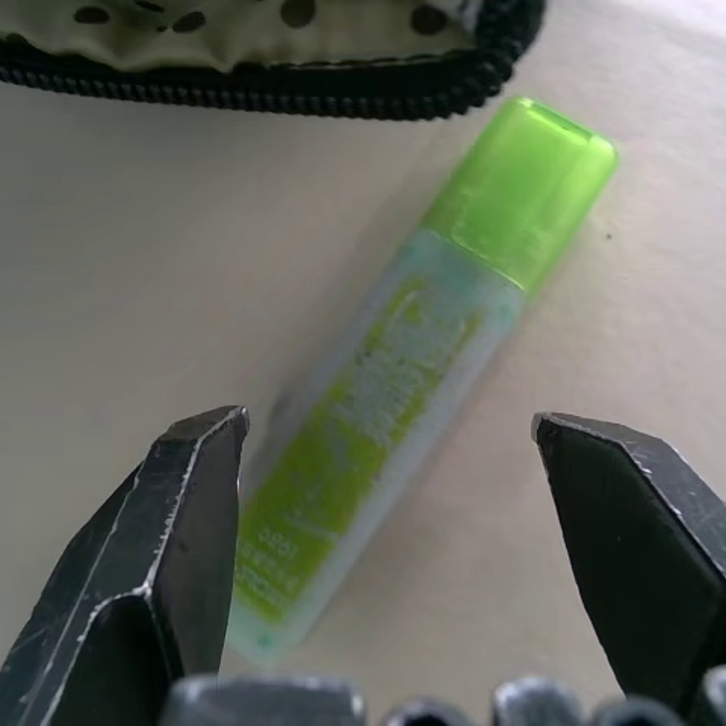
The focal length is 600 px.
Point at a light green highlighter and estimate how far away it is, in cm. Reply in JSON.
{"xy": [369, 415], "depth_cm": 11.4}
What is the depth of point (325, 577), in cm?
11.1
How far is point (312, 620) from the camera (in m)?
0.114
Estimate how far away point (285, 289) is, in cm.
13.6
